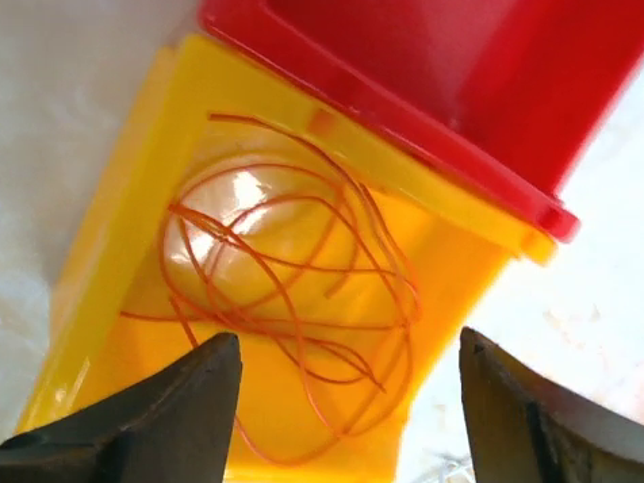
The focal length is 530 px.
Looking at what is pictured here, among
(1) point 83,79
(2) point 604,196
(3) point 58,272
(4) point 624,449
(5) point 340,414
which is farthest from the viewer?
(2) point 604,196

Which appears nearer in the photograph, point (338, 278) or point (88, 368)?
point (88, 368)

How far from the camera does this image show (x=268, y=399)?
214 millimetres

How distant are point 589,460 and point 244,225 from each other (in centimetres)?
17.0

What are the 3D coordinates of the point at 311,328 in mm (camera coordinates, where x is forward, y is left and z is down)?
(250, 5, 41)

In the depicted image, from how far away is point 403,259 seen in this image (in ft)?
0.816

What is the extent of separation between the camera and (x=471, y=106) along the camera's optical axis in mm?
234

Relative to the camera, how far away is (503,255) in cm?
22.2

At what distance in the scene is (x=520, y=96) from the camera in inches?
9.22

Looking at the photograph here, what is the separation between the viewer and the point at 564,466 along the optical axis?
71 mm

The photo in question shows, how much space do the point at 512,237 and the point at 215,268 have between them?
0.384 ft

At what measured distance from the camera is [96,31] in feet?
0.557

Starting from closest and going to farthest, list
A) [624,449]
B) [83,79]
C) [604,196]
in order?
[624,449], [83,79], [604,196]

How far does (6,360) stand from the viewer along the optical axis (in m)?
0.206

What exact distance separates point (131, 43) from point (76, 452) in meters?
0.145

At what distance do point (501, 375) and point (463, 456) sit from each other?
303 millimetres

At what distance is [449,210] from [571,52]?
118 mm

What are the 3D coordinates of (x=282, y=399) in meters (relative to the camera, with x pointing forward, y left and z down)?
(0.218, 0.017, 0.066)

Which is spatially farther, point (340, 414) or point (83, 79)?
point (340, 414)

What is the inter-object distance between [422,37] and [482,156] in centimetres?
8.3

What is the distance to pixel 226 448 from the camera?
13.0 cm

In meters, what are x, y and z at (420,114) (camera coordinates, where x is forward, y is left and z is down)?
(0.135, -0.025, -0.032)
